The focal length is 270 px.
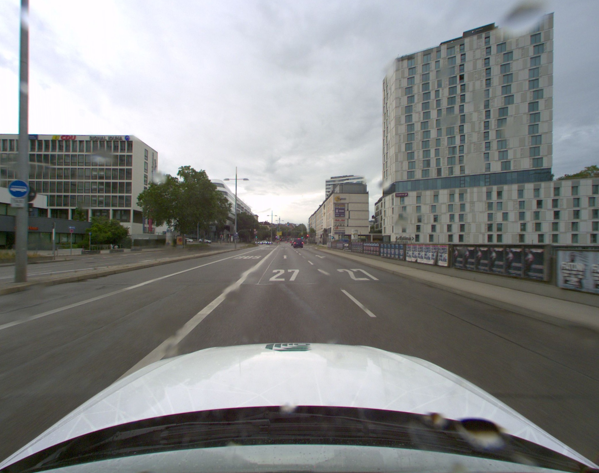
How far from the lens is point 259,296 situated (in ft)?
24.6

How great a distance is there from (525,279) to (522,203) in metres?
85.7

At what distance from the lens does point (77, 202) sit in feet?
192

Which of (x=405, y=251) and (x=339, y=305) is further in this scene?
(x=405, y=251)

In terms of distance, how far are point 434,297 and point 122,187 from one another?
75.3m

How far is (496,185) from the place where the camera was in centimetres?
7737

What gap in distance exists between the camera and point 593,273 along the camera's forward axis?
604 centimetres

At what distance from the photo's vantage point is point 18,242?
4097 centimetres

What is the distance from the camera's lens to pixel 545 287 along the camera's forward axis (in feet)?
23.3

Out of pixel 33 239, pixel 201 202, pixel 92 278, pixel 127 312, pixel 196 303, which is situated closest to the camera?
pixel 127 312

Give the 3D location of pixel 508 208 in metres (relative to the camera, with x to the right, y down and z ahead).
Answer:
(54.79, -7.21, 76.09)

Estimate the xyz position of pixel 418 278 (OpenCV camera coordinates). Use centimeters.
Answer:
(434, 155, 1043)

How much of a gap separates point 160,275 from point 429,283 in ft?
35.5

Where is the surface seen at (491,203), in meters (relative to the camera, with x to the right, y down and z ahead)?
(51.71, -8.83, 77.90)

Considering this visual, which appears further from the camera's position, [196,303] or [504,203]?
[504,203]

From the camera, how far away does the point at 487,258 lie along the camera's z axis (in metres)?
8.99

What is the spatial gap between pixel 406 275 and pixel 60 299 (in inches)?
457

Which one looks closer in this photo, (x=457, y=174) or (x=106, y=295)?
(x=106, y=295)

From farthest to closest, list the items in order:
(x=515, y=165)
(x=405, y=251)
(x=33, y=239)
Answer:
(x=515, y=165) → (x=33, y=239) → (x=405, y=251)

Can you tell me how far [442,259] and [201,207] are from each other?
53.5 meters

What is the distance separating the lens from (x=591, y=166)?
73.5m

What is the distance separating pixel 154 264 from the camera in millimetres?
16588

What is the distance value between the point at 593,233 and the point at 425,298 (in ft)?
298
